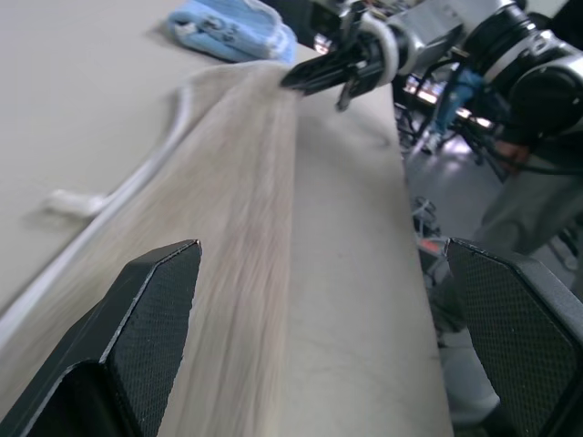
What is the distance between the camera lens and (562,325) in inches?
2.34

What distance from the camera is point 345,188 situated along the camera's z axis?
0.994 ft

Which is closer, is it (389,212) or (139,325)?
(139,325)

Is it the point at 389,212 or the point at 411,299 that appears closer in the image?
the point at 411,299

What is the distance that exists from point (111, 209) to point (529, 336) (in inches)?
7.46

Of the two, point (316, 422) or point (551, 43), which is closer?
point (316, 422)

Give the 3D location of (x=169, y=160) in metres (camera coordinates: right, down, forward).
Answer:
(-0.079, -0.038, 0.228)

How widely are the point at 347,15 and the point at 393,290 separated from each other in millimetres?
233

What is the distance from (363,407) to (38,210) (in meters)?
0.184

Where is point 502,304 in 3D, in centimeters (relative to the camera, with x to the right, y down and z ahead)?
(4.5, 1.8, 7.5)

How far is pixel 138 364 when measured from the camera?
65 millimetres

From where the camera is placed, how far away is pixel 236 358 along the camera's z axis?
149mm

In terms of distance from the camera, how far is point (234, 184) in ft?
0.743

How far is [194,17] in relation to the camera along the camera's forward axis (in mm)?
408

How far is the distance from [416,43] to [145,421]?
1.164ft

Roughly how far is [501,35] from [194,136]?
28.1 cm

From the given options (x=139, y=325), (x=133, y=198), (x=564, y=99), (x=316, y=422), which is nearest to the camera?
(x=139, y=325)

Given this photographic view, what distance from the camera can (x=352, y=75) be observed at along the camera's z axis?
1.053ft

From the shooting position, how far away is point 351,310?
203 mm

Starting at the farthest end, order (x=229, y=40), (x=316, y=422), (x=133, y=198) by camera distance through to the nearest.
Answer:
(x=229, y=40) → (x=133, y=198) → (x=316, y=422)

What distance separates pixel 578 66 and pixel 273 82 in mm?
252

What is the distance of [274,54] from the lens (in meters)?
0.445

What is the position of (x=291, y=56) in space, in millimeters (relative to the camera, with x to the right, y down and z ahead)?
(0, -219, 476)
